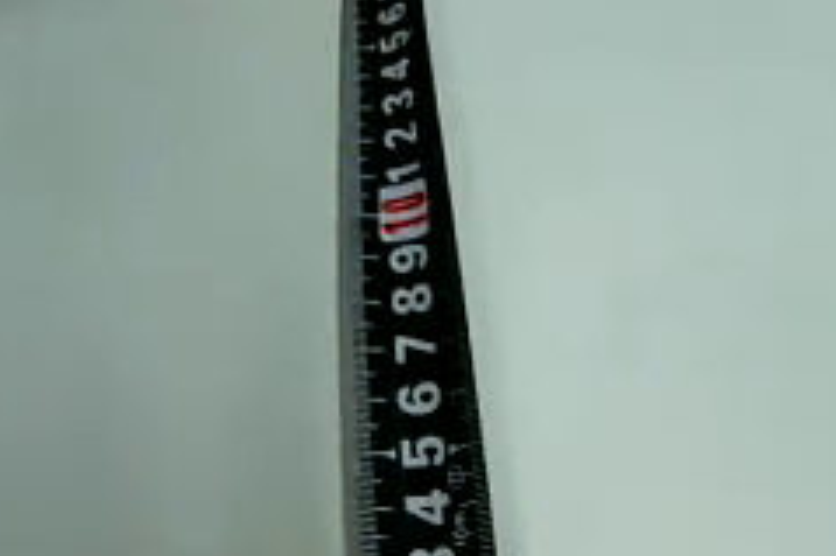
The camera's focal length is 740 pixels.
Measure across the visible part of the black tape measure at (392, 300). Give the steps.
True size ≈ 2.3 cm
Opposite edges: (346, 306), (464, 293)
Size in pixels = √((464 - 346)² + (306 - 293)²) = 119 px
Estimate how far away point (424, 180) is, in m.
0.153
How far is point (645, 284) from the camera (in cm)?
15.8
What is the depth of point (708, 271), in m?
0.159
